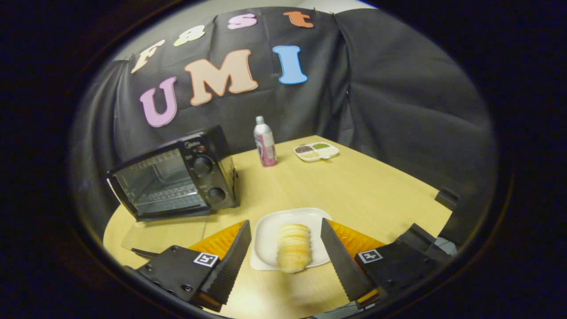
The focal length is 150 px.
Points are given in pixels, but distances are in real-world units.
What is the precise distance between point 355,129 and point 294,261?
90.9cm

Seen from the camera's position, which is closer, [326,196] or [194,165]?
[194,165]

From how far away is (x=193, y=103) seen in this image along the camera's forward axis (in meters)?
0.564

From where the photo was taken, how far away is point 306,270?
152 millimetres

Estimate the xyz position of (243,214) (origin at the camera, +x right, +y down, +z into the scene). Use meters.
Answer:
(-0.098, 0.128, 0.301)

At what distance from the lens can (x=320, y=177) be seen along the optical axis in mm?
402

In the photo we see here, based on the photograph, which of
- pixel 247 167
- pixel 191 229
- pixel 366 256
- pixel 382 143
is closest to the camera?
pixel 366 256

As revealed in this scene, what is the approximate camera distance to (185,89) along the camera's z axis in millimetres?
512

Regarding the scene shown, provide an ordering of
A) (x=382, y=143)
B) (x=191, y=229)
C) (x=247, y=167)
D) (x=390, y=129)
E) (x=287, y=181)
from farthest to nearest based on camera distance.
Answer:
(x=382, y=143) → (x=390, y=129) → (x=247, y=167) → (x=287, y=181) → (x=191, y=229)

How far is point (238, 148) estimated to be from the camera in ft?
2.444

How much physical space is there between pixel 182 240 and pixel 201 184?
16.3 centimetres

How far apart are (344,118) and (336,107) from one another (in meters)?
0.103

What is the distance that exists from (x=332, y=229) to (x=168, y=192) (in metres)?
0.442

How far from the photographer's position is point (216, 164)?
25.1 centimetres

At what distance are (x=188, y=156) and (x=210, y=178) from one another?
0.223ft

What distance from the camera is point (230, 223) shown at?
0.907 ft

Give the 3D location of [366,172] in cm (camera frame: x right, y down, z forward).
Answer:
(23.4, 2.4, 37.8)

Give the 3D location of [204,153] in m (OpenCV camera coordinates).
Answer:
(-0.149, -0.025, 0.233)

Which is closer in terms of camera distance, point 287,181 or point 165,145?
point 165,145

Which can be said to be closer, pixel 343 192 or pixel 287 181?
pixel 343 192

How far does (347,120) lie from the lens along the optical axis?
2.762 feet

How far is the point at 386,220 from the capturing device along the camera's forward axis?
209 millimetres

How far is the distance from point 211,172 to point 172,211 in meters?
0.183
